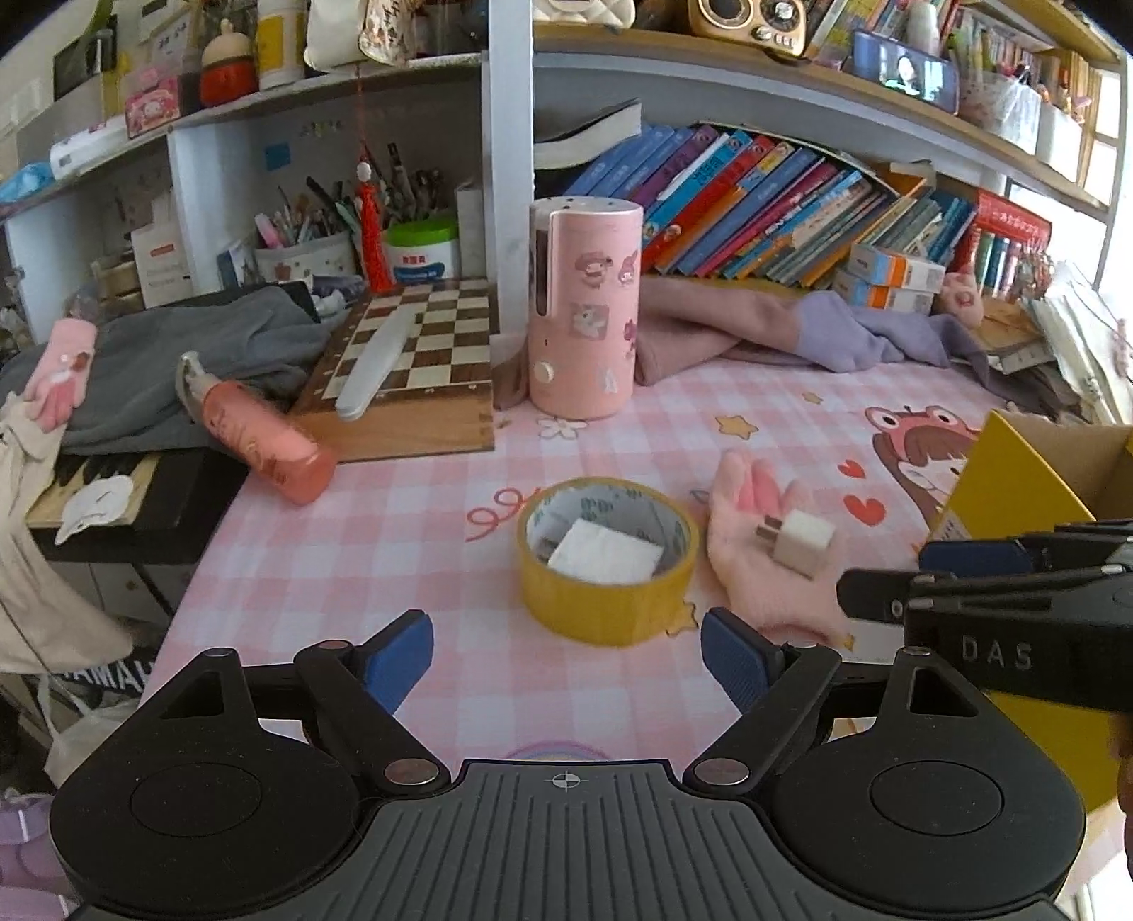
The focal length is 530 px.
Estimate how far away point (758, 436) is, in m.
0.397
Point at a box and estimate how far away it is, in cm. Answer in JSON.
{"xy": [879, 266], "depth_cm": 51.4}
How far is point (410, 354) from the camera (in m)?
0.392
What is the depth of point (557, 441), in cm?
38.5
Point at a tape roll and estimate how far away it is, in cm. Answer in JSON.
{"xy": [603, 615], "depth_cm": 23.7}
